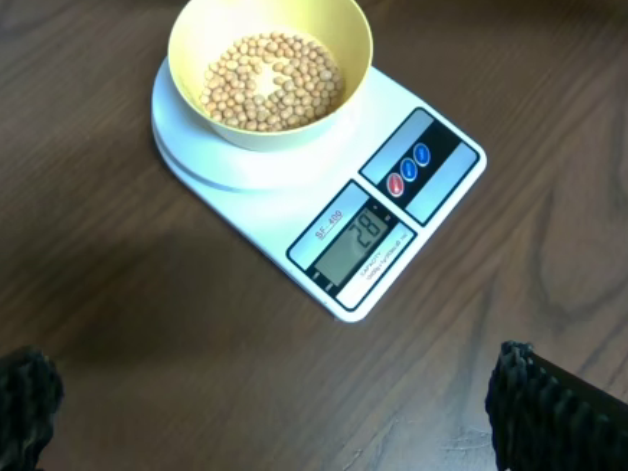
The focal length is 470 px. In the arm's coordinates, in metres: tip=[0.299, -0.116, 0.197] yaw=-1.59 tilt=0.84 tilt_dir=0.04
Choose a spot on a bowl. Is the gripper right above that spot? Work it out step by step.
Bowl: pixel (271, 54)
Where the gripper would land: (296, 393)
Offset right in the picture ≈ -0.013 m
Offset up in the picture ≈ 0.209 m
Picture right, in the arm's axes = (cos(yaw), sin(yaw)) = (cos(-1.59), sin(-1.59)) = (-0.019, -1.000)
Picture up, in the arm's axes = (-sin(yaw), cos(yaw)) = (1.000, -0.019)
Move = offset right × picture right + offset up × picture up = -0.013 × (-0.019, -1.000) + 0.209 × (1.000, -0.019) = (0.209, 0.009) m
New position = tip + move = (0.299, -0.116) + (0.209, 0.009) = (0.508, -0.107) m
Distance to move = √(0.209² + 0.009²) = 0.209 m
Lined up (within 0.02 m)? 0.209 ≥ 0.02, so no
